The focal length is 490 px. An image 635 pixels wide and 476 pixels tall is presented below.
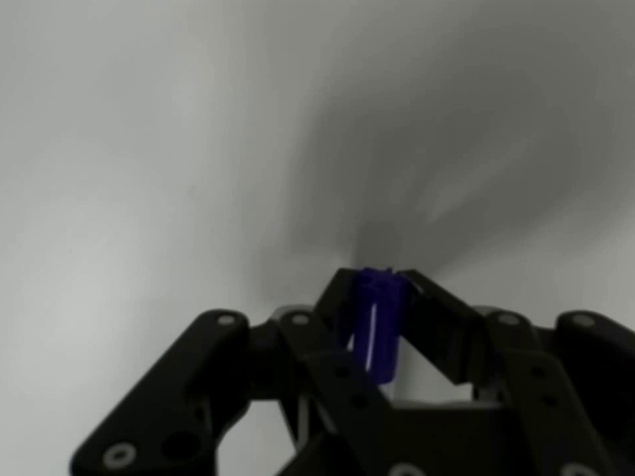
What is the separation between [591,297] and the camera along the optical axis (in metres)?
0.19

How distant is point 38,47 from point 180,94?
45mm

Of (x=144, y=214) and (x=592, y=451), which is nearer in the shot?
(x=592, y=451)

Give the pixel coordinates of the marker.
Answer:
(380, 340)

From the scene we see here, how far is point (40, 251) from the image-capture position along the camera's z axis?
0.568ft

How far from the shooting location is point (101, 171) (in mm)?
163

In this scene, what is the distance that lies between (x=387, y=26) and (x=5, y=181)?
13.7 centimetres

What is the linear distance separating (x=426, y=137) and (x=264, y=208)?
60 mm

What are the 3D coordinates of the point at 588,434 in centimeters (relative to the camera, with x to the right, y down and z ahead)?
(4.3, 3.1, 8.0)

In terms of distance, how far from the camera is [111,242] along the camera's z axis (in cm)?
17.3

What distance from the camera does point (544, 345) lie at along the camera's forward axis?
0.396 feet

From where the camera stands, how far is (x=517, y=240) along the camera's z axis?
0.18 metres

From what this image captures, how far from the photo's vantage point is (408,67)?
155 millimetres

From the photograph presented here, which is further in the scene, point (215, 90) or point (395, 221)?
point (395, 221)

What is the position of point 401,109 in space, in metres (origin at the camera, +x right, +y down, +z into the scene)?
(0.027, -0.042, 0.160)

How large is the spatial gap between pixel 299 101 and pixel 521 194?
8.4cm

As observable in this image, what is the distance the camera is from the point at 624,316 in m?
0.20

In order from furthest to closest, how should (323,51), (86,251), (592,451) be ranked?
(86,251) → (323,51) → (592,451)
